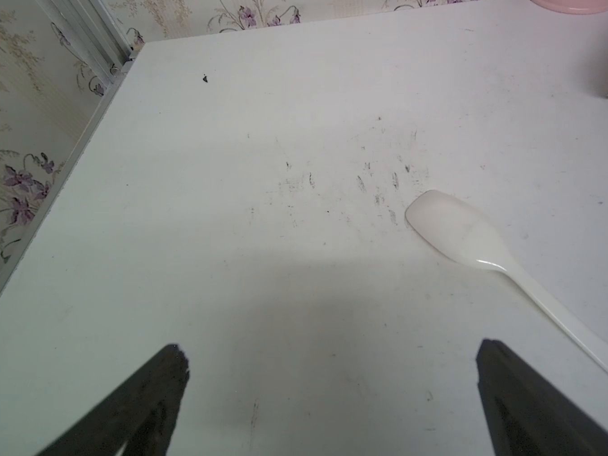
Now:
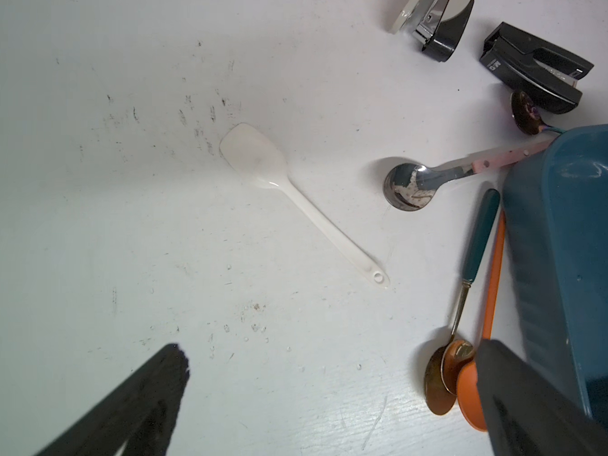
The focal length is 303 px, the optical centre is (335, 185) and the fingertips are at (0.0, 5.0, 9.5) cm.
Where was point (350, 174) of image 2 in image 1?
out of view
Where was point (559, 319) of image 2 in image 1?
out of view
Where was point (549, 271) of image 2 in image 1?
out of view
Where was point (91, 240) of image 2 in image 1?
[241, 319]
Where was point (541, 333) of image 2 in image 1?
out of view
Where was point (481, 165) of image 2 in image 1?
out of view
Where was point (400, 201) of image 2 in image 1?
out of view
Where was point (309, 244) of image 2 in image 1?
[570, 375]
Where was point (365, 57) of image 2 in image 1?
[581, 123]
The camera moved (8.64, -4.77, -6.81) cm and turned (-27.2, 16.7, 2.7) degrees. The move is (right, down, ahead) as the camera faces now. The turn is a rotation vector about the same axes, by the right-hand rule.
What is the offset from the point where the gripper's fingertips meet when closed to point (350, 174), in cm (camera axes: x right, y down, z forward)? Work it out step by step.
Same point in image 1: out of view, so can't triangulate
Estimated depth ~ 27.5 cm
Right of the camera = (x - centre x) * depth / focal length = (350 - 335) * 27.5 / 303 = 1.4 cm
Down from the camera = (y - centre y) * depth / focal length = (174 - 185) * 27.5 / 303 = -1.0 cm
From the fingertips = (right, down, depth) - fingertips = (1.4, -1.0, 27.5) - (0.0, 5.0, 9.5) = (1.4, -6.0, 18.0) cm
If I closed now, would that point be between the fingertips? no
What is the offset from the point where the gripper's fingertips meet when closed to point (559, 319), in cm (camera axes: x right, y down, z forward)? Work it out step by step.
Same point in image 1: out of view, so can't triangulate
Estimated depth ~ 22.4 cm
Right of the camera ~ 16.6 cm
Down from the camera ~ 9.3 cm
From the fingertips = (right, down, depth) - fingertips = (16.6, 9.3, 22.4) - (0.0, 5.0, 9.5) = (16.6, 4.3, 12.9) cm
If I closed now, would that point be between the fingertips? no
